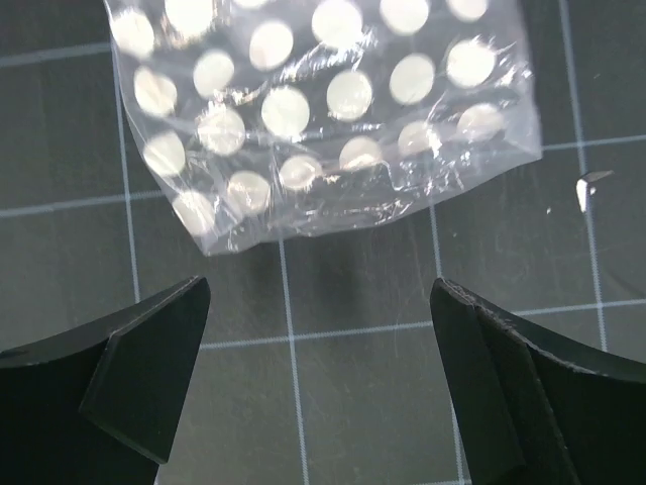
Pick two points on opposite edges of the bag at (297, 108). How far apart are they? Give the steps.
Actual size ~ 27.6 cm
Opposite edges: (132, 132), (531, 75)
Apparent size = sqrt((531 - 132)**2 + (132 - 75)**2) = 403 px
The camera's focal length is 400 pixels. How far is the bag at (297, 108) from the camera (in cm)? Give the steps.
Depth = focal length * actual size / apparent size = 400 * 27.6 / 403 = 27.4 cm
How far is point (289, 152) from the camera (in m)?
0.256
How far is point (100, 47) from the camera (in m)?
0.277
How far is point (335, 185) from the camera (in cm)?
25.8
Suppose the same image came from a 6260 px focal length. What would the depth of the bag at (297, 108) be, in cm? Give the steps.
Depth = focal length * actual size / apparent size = 6260 * 27.6 / 403 = 428.7 cm
